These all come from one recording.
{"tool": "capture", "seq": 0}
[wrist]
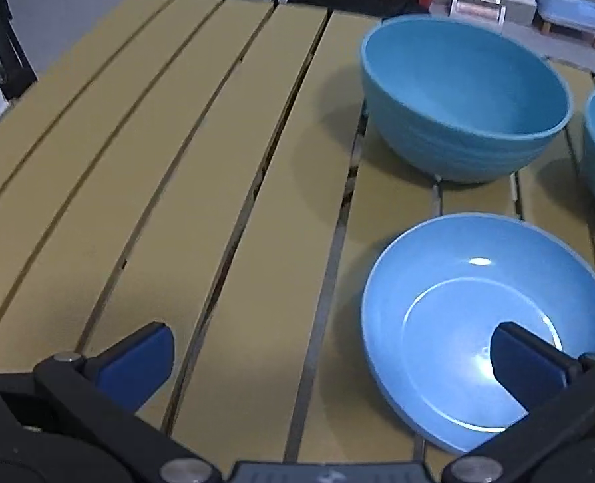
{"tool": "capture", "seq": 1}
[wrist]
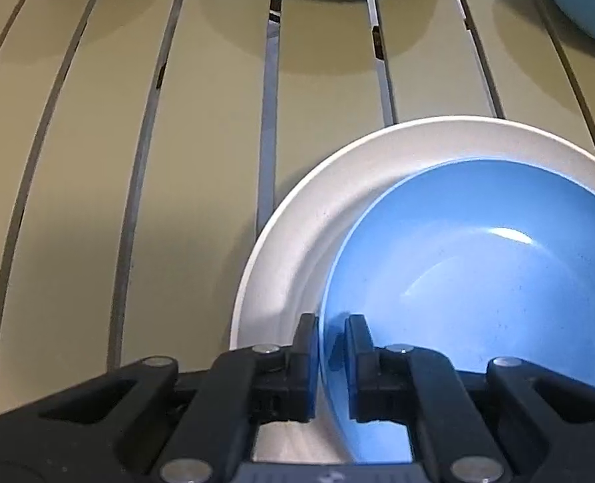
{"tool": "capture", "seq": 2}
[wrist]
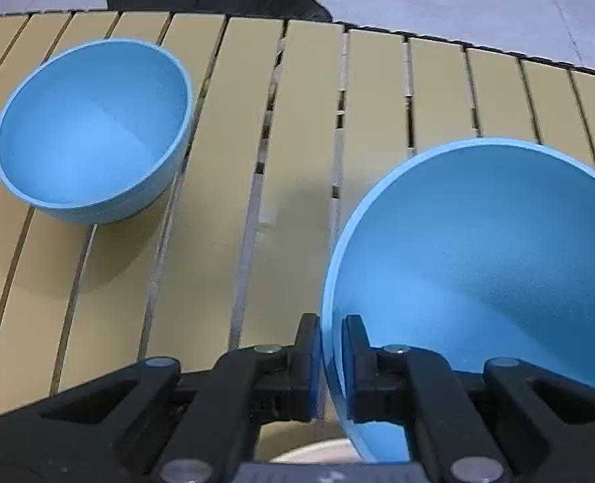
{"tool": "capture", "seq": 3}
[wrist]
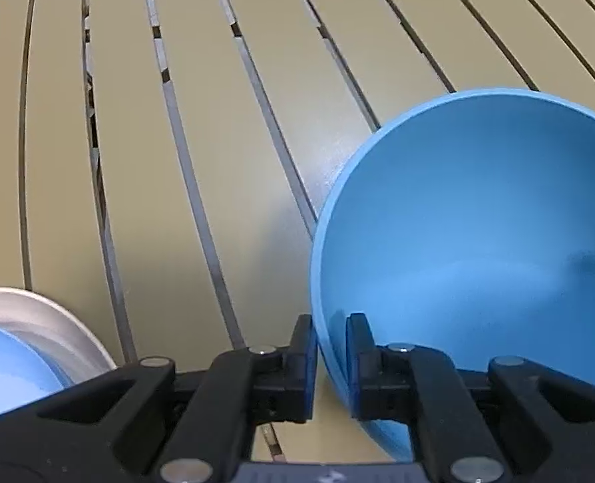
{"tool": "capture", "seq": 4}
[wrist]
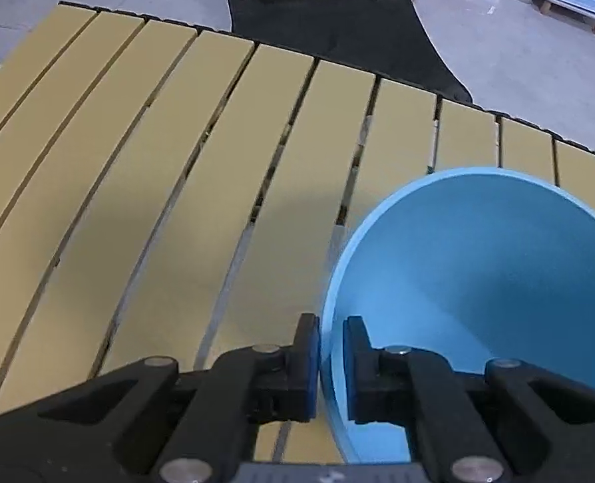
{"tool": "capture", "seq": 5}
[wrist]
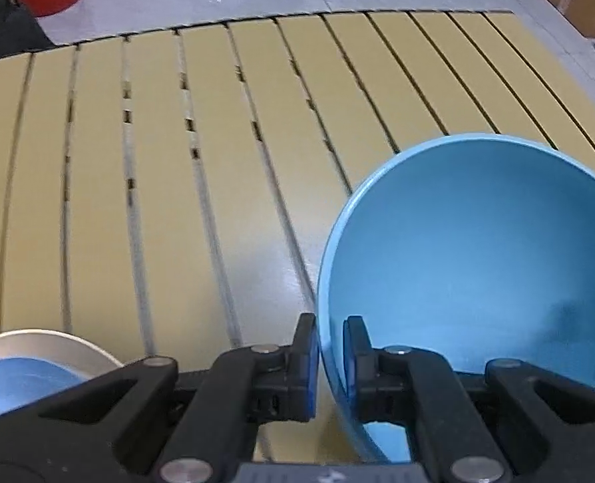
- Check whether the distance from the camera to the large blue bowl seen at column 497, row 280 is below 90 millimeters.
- No
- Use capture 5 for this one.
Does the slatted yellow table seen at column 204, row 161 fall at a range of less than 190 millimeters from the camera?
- No
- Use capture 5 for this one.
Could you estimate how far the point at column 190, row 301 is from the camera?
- 343 millimeters
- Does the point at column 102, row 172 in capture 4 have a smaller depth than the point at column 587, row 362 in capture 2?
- No
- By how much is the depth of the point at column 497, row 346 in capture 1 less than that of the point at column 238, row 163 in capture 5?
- 246 millimeters
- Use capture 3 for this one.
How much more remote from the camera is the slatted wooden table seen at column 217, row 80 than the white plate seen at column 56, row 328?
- 77 millimeters
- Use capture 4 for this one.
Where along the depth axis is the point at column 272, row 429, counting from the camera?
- 273 millimeters
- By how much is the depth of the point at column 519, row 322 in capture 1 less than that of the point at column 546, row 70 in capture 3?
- 132 millimeters
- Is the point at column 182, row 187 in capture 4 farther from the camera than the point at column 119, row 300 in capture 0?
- Yes
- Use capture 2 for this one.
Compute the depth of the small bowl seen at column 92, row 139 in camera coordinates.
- 366 millimeters
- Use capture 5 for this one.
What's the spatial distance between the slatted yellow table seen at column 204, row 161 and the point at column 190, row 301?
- 130 millimeters
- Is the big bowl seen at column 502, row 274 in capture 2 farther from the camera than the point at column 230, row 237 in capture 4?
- No
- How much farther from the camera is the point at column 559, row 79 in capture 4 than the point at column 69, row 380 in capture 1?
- 1075 millimeters
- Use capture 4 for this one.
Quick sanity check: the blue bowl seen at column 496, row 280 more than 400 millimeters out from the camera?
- No
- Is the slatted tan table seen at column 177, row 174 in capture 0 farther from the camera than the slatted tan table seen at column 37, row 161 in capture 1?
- Yes
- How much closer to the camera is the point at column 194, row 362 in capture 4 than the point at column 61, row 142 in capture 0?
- 49 millimeters
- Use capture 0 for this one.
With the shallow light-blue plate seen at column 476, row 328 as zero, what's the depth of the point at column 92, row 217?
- 42 millimeters
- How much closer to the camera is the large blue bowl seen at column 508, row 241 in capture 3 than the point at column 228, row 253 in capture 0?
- 91 millimeters
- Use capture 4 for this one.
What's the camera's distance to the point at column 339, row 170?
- 371 millimeters
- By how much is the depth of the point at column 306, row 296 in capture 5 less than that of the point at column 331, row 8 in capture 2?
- 830 millimeters
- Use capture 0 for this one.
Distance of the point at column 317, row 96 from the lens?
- 382 millimeters
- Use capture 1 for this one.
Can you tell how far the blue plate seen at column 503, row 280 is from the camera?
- 176 millimeters
